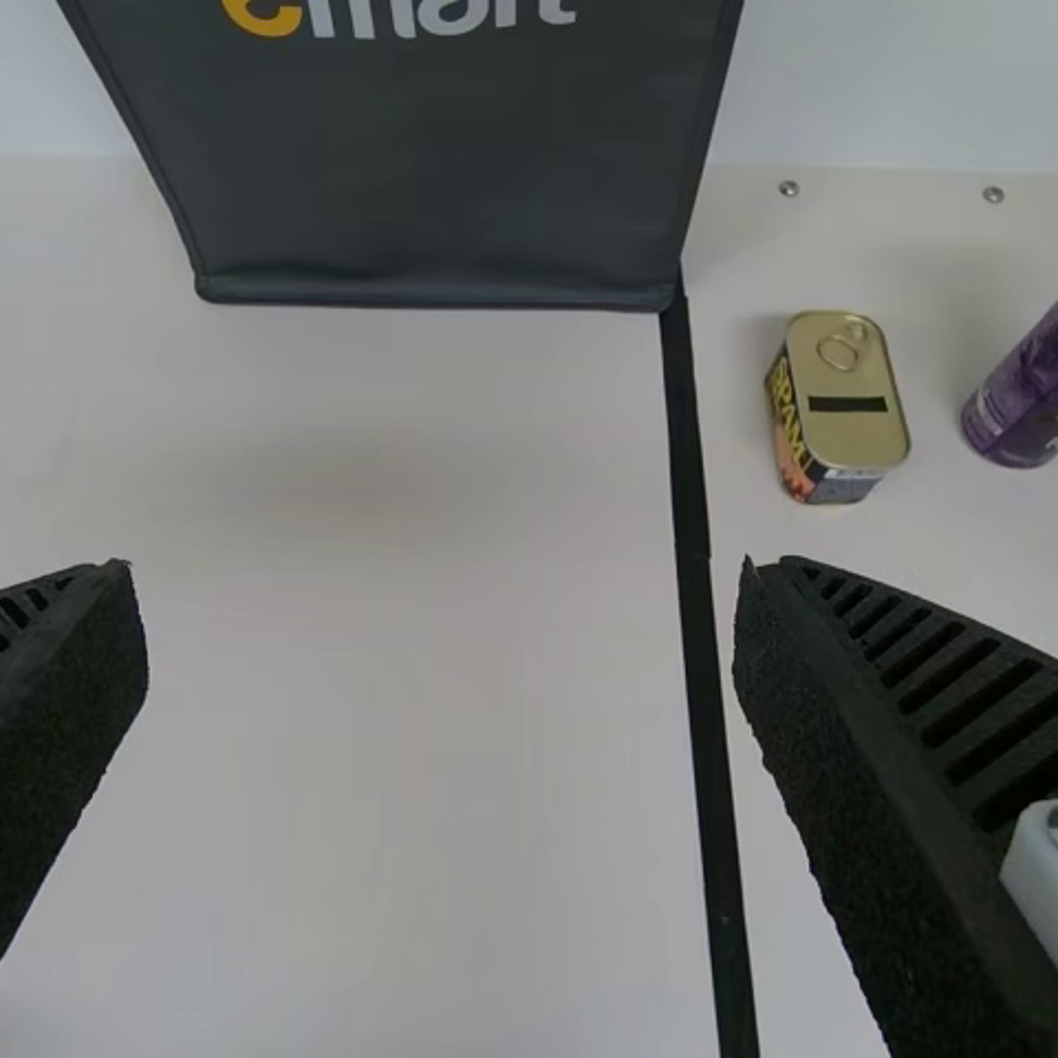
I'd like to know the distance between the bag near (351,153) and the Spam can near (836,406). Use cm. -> 28.9 cm
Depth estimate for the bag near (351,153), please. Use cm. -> 44.8 cm
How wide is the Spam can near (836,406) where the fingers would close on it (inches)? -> 2.6 in
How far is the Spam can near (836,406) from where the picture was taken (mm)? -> 464 mm
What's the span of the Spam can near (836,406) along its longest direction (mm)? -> 109 mm
